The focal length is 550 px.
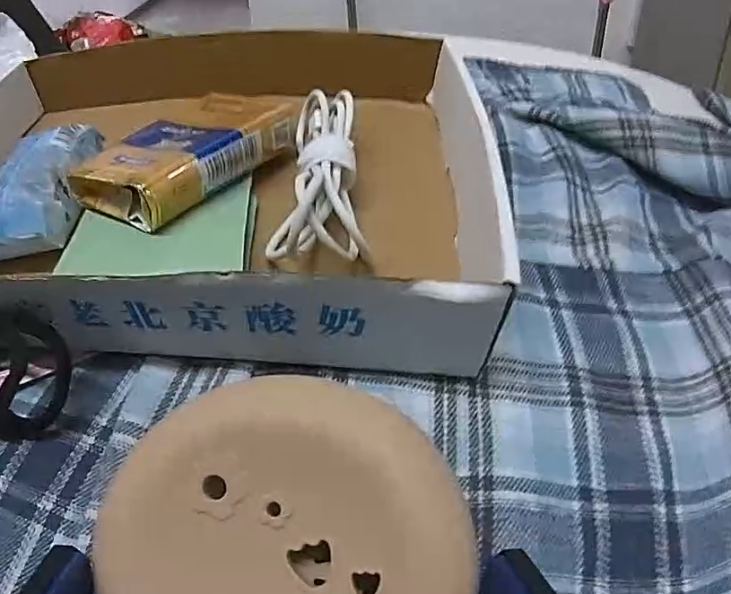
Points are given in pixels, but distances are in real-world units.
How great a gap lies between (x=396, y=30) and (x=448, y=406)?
127.8 centimetres

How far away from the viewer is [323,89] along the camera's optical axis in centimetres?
27.8

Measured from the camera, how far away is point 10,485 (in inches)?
5.05

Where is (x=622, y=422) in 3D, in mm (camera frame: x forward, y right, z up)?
(154, 80, -34)

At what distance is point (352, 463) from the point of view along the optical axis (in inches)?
3.68

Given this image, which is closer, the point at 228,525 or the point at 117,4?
the point at 228,525

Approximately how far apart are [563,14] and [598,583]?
134.0cm

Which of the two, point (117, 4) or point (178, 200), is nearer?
point (178, 200)

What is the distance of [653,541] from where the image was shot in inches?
4.97

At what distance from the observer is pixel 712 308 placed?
0.593 ft

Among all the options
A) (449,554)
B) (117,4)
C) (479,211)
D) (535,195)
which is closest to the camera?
(449,554)

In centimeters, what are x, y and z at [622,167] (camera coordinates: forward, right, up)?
(25.4, 13.0, 7.0)

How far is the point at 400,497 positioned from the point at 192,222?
0.136m

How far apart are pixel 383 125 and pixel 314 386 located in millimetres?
190

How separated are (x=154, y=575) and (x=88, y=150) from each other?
0.199m

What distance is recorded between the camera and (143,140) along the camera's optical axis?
0.688 feet

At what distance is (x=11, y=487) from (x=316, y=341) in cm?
10.0

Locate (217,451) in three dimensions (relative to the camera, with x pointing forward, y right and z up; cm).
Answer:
(9.6, -2.7, -2.8)

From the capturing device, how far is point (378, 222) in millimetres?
210

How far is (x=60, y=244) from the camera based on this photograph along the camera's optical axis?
7.46 inches

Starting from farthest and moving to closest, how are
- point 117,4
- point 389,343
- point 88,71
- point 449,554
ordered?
point 117,4 → point 88,71 → point 389,343 → point 449,554

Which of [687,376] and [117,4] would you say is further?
[117,4]

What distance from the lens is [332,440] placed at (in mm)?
95
